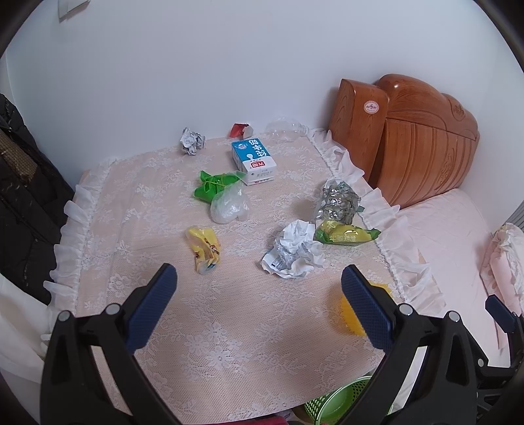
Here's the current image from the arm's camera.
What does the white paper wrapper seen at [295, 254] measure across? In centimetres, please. 7.9
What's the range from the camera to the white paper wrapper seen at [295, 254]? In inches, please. 11.3
